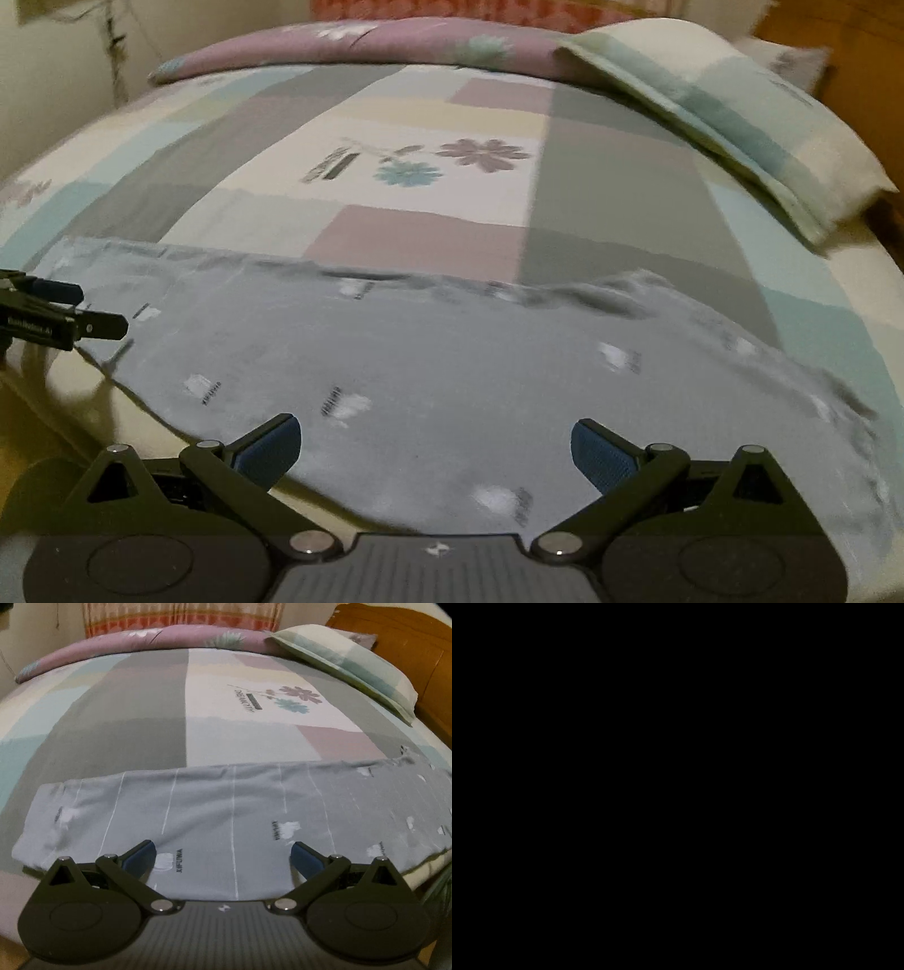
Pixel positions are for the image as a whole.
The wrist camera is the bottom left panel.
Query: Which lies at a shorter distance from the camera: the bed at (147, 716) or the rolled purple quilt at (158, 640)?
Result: I'd say the bed.
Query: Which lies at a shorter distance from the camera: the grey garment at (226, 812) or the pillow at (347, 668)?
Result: I'd say the grey garment.
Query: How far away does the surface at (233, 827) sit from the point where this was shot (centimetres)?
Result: Somewhere near 16.9 cm.
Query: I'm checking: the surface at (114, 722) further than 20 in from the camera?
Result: nope
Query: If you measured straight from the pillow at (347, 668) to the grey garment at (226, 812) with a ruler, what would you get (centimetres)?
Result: About 82.1 cm apart.
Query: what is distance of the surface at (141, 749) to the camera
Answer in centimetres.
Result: Maybe 23.0 cm.
